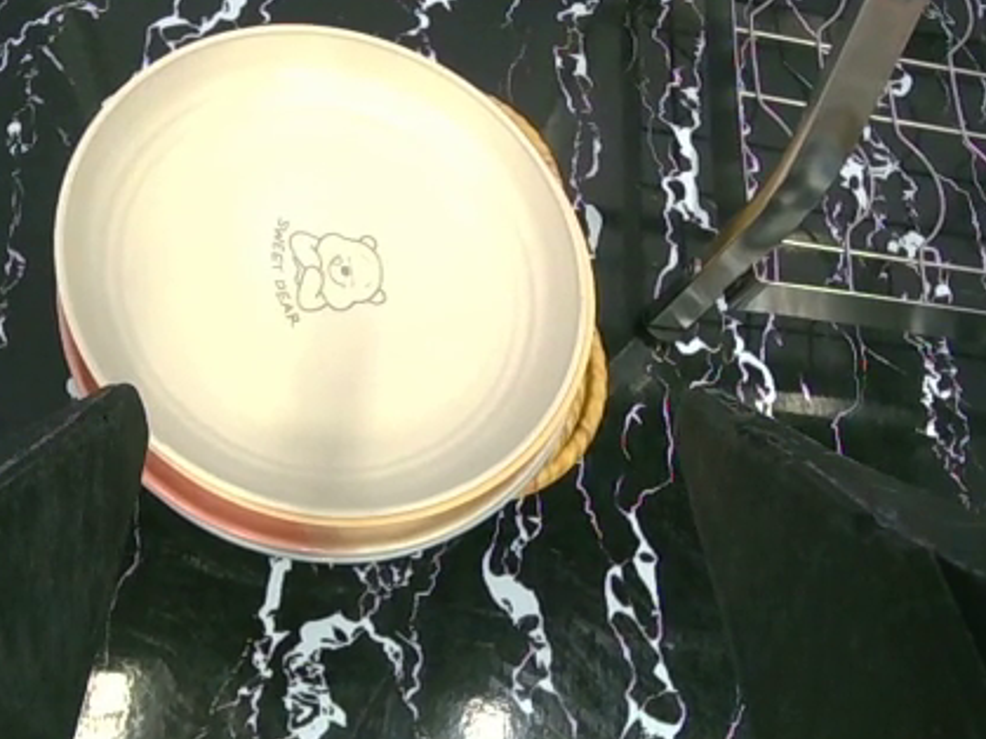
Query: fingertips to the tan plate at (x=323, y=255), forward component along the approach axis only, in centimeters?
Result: Something like 16.2 centimetres.
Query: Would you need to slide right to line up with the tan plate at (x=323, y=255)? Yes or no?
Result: No
